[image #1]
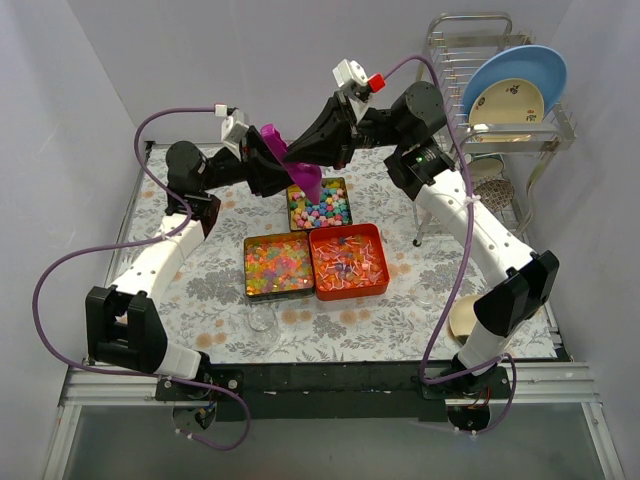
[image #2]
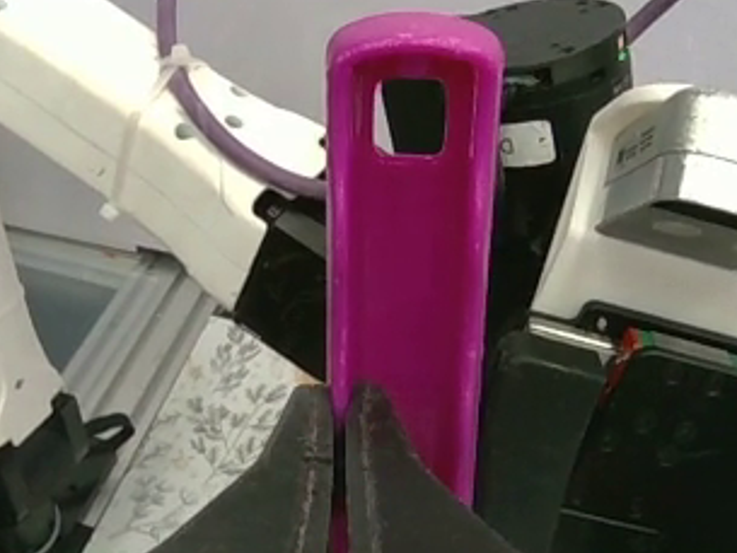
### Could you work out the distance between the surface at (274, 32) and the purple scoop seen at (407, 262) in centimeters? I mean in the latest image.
62 centimeters

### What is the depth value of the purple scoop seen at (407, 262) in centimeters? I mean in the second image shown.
13 centimeters

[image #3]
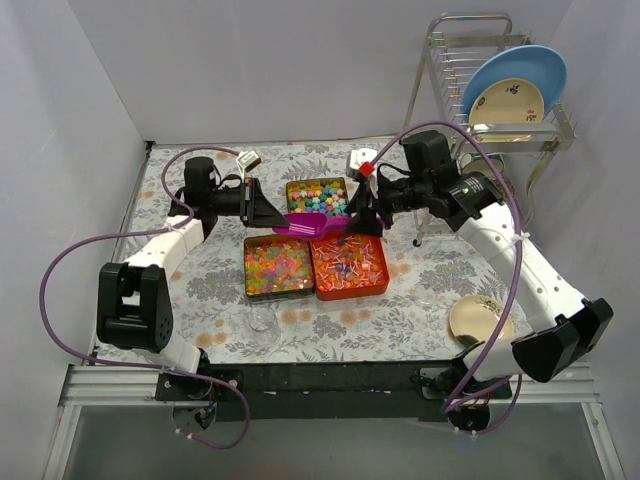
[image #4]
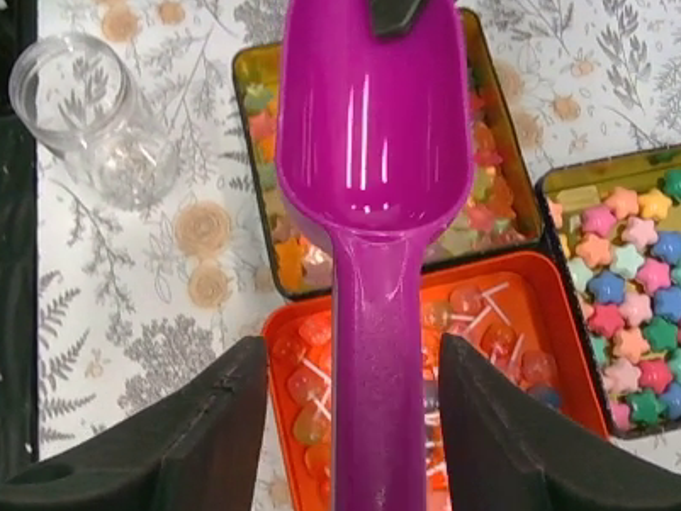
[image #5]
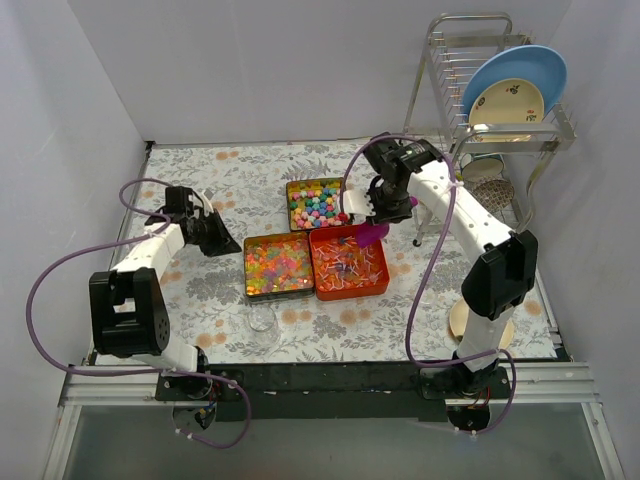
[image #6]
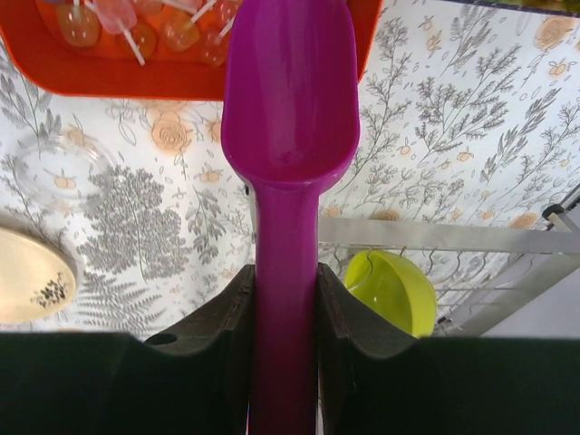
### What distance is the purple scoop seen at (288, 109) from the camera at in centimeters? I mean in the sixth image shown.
12 centimeters

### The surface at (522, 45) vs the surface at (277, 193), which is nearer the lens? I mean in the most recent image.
the surface at (277, 193)

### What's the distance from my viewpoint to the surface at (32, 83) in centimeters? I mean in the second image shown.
35 centimeters

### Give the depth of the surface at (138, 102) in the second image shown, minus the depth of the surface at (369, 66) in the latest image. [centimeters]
7 centimeters

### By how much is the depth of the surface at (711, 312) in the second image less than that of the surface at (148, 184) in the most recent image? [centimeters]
9 centimeters

